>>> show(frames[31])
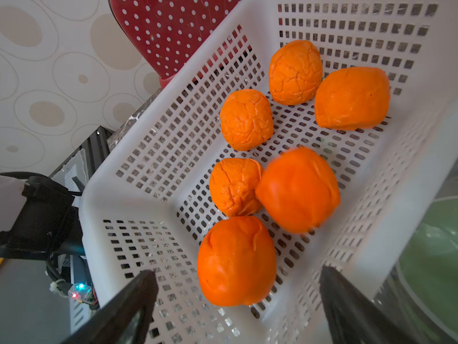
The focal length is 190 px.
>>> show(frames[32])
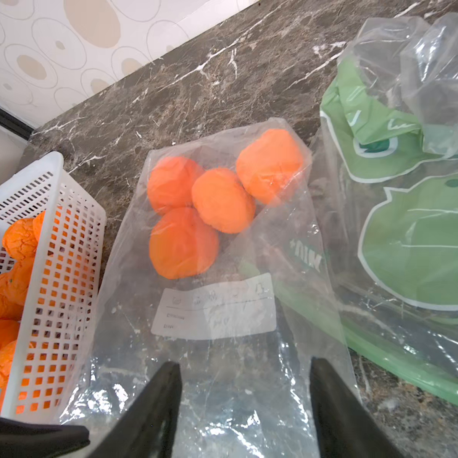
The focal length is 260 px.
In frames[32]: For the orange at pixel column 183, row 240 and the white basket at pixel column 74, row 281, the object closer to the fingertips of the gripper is the orange.
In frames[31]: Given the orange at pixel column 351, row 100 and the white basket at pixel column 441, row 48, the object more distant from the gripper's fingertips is the white basket.
